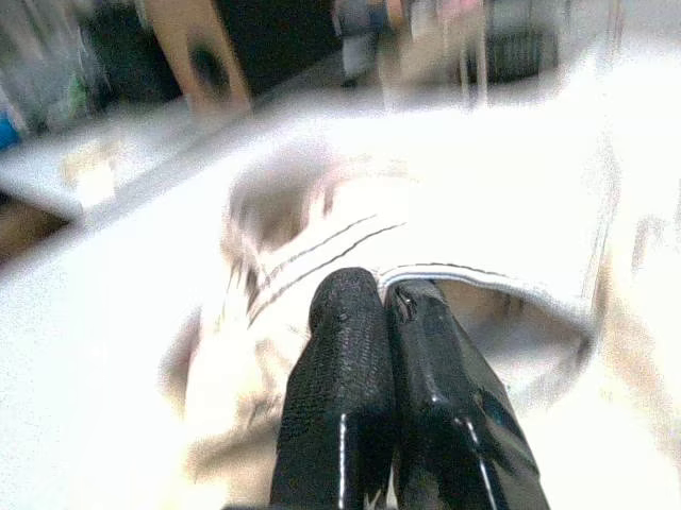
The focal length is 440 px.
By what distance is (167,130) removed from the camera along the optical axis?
846 mm

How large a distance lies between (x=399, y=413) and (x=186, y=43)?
90.2 cm

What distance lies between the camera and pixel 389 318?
0.078 m

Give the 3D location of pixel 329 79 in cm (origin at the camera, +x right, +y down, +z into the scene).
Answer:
(-2.6, -35.3, 83.4)

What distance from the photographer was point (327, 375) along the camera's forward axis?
0.062m

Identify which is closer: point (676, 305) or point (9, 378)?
point (676, 305)

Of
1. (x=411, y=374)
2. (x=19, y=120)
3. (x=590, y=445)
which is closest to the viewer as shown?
(x=411, y=374)

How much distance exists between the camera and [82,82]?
111.0cm

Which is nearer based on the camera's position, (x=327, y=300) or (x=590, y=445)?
(x=327, y=300)

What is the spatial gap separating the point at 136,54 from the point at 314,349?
1.019 metres

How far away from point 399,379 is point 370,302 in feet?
0.055

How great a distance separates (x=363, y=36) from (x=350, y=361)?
93.1 cm

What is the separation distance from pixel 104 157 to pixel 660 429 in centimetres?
91.1

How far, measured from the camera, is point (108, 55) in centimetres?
98.4

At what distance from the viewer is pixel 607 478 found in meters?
0.178

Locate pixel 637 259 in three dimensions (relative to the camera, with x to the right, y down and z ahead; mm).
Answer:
(153, 0, 220)

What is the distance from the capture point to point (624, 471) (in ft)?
0.583

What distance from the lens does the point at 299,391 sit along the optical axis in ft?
0.208

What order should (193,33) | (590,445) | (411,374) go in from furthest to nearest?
(193,33)
(590,445)
(411,374)

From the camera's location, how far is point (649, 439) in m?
0.178

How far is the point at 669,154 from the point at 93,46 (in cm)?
116.9

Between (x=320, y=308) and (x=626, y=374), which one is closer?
(x=320, y=308)

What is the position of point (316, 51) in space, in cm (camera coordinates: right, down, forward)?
(-4.9, -39.4, 80.5)
